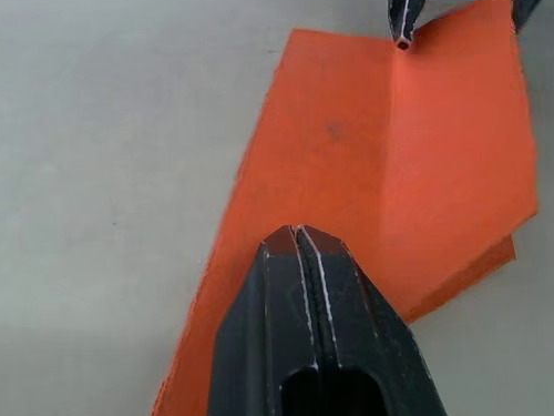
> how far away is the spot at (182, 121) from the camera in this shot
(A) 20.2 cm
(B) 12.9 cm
(B) 12.9 cm
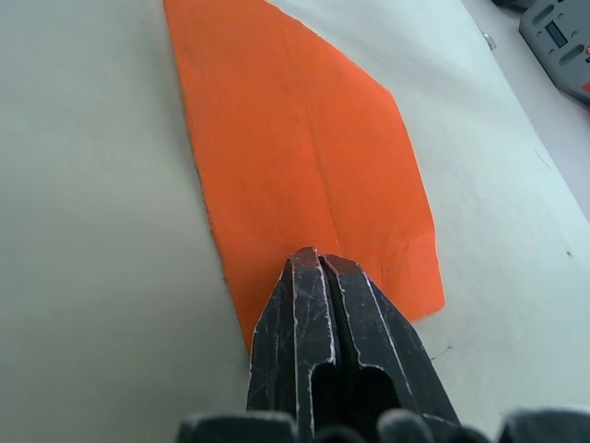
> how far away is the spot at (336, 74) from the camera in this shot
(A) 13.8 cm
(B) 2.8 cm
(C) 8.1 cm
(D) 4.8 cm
(A) 13.8 cm
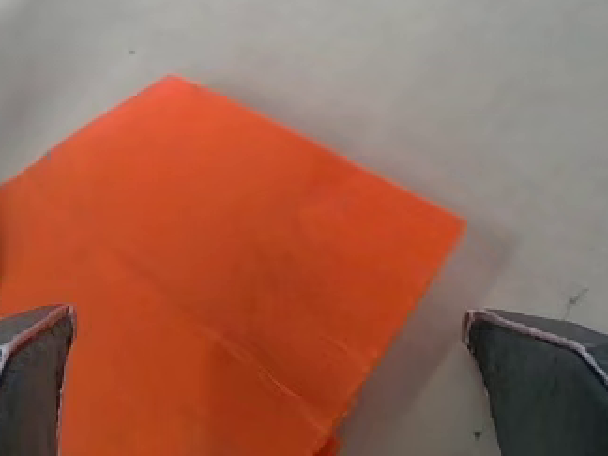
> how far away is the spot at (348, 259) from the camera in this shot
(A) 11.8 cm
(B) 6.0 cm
(A) 11.8 cm
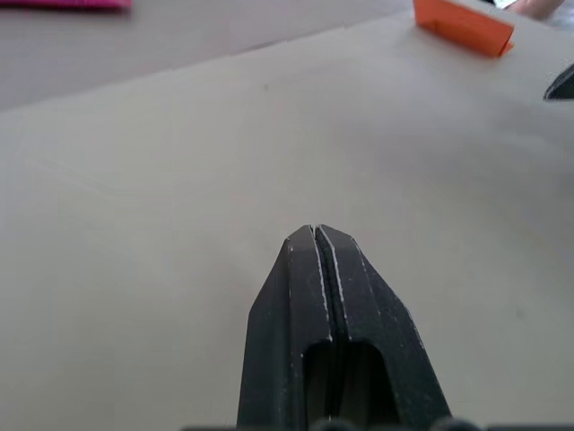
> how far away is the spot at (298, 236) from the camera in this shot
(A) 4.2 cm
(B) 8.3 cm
(B) 8.3 cm
